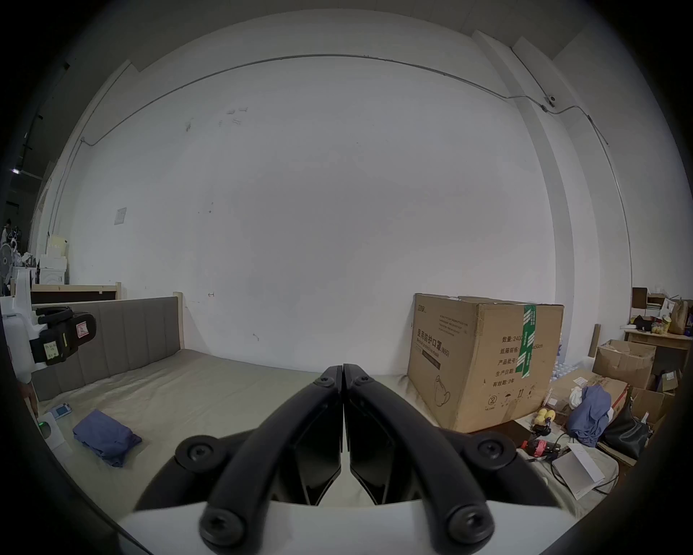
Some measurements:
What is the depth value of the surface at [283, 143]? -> 116.2cm
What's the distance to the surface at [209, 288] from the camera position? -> 113.1cm
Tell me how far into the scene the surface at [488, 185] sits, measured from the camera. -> 117.6cm
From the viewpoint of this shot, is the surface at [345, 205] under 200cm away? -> yes
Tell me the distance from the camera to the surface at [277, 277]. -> 114.5cm
